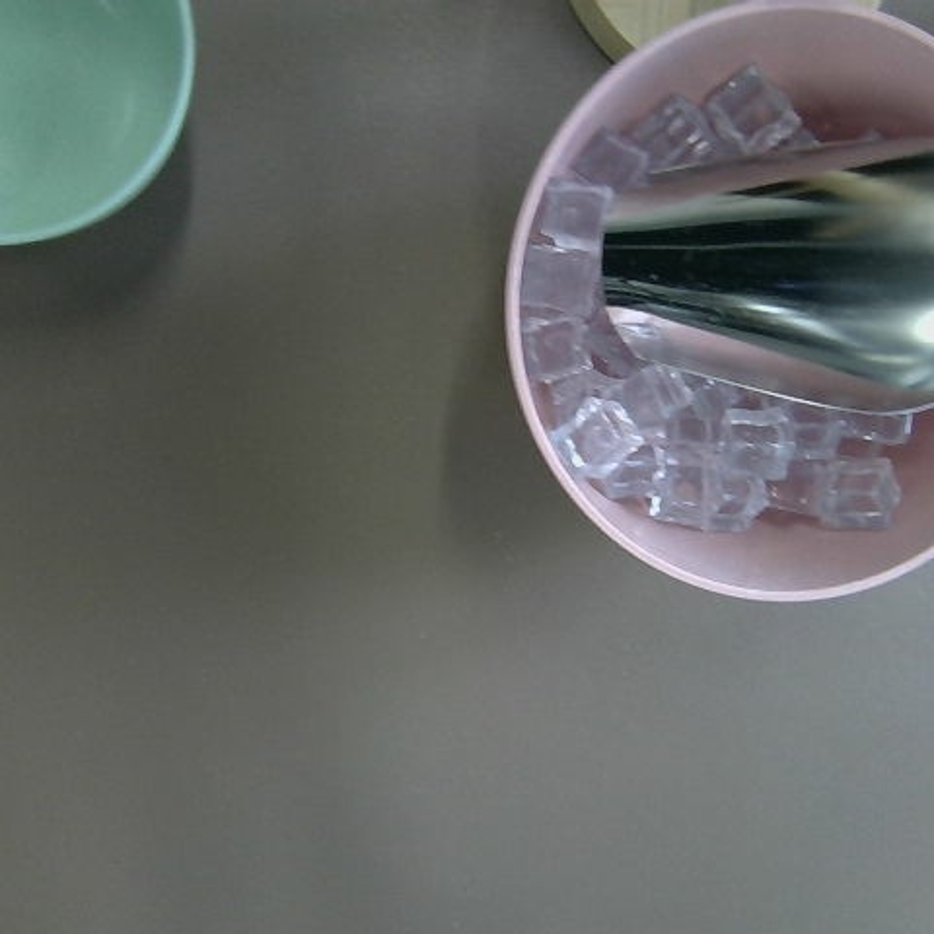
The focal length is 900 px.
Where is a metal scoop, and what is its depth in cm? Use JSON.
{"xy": [872, 277], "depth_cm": 29.0}
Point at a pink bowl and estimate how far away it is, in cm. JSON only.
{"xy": [855, 67], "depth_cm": 31.7}
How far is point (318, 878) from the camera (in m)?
0.388
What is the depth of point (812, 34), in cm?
30.6
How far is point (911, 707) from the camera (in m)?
0.425
